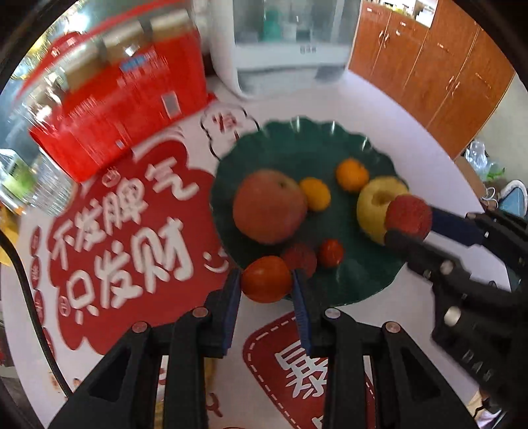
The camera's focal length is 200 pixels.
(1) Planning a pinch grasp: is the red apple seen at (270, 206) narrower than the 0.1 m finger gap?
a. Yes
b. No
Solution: a
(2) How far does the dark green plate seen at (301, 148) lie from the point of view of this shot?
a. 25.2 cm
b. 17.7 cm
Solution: a
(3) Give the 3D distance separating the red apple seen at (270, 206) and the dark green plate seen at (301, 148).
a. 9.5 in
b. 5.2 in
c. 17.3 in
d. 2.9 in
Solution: b
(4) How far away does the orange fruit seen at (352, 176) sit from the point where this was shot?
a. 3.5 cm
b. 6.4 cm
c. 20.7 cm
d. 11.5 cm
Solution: c
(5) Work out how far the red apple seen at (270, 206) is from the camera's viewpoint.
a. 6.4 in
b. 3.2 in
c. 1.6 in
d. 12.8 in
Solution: a
